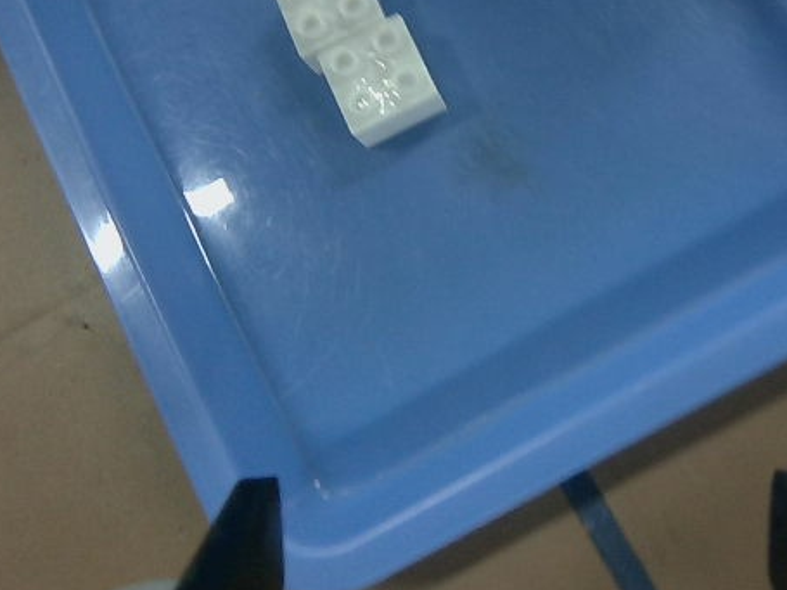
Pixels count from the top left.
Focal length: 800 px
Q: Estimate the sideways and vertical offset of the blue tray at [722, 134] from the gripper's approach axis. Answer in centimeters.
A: It's 7.4 cm to the right and 7.1 cm up in the gripper's frame.
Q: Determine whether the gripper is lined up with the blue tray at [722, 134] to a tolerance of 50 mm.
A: no
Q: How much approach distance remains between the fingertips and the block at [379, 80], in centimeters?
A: Around 11.6 cm to go.
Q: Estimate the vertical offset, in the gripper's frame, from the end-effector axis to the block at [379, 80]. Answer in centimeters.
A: In the end effector's frame, the vertical correction needed to align with the block at [379, 80] is 8.9 cm up.
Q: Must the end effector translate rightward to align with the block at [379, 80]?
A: no
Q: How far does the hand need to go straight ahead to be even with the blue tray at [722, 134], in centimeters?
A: Looks like 11.4 cm.
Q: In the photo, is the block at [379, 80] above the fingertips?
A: Yes.
